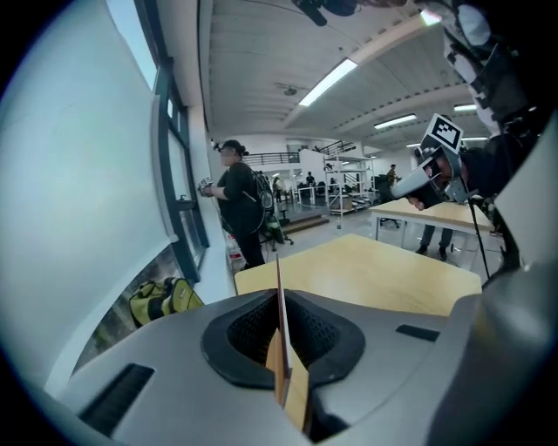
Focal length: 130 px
Q1. What's the distance to point <397, 215> from the camera position? Use a full sentence.
A1. The distance from the camera to point <397, 215> comes out to 0.822 meters.

Q2. From where this photo was taken, how far away is point <330, 159>? Use a full sentence.
A2. The depth at point <330, 159> is 3.621 meters.

Q3. Give me the range from the camera to point <288, 236>. Use a full sentence.
A3. In camera coordinates, point <288, 236> has a depth of 2.769 meters.

